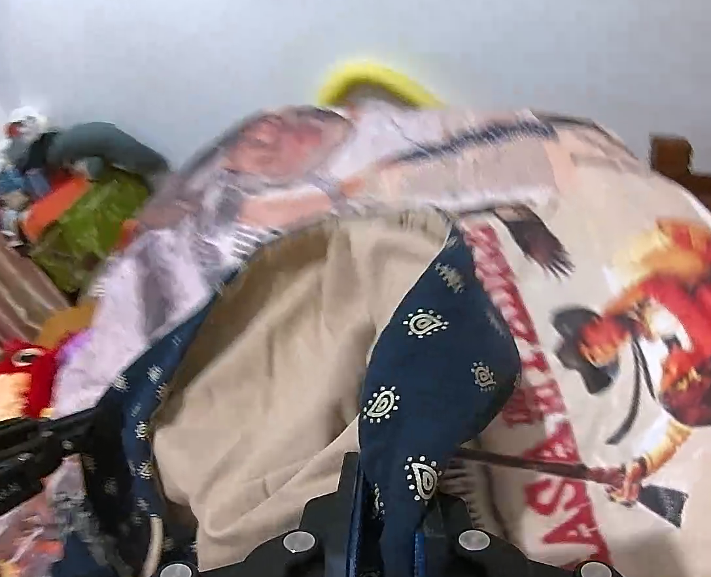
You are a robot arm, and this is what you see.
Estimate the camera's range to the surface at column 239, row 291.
22 cm

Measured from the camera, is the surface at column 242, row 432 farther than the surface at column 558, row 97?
no

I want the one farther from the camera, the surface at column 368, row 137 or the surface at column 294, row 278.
the surface at column 368, row 137

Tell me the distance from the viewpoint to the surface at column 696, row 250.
21 cm

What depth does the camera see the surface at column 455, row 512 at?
8 cm

